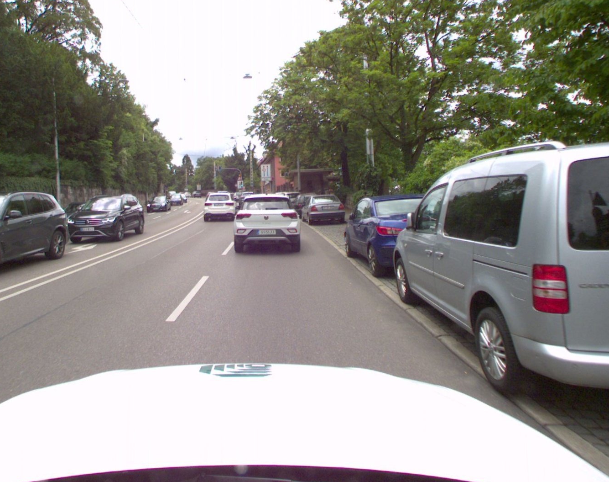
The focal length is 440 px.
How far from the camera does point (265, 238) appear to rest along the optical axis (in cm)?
1088

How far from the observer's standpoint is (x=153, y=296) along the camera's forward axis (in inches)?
261

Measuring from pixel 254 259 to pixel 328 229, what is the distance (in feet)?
26.5

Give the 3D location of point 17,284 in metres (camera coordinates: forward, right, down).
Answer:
(7.32, -5.16, 0.80)

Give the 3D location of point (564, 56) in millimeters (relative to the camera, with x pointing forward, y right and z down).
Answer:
(6292, 3364, -2414)

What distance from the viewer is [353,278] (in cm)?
836

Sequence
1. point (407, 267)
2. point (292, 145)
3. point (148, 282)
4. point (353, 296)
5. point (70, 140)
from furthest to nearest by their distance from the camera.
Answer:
point (292, 145) → point (70, 140) → point (148, 282) → point (353, 296) → point (407, 267)

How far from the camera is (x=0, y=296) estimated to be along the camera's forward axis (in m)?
6.48

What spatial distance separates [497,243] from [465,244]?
0.58 meters

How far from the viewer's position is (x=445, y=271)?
4.68 meters

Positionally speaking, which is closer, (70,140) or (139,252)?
(139,252)

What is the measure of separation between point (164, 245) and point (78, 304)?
24.7 ft

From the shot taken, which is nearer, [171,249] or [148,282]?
[148,282]

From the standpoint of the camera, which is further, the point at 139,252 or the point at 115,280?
the point at 139,252

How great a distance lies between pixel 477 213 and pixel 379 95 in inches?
704

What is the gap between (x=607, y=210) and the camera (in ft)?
10.5

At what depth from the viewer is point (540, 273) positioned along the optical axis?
3.32 m

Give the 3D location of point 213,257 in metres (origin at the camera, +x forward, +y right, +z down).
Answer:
(10.65, -2.25, 0.41)

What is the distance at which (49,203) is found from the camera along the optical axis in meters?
10.5

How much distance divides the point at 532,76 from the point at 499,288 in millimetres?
4629

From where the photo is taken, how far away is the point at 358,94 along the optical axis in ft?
53.7

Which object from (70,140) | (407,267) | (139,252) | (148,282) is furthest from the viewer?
(70,140)

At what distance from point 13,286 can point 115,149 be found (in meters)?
30.8
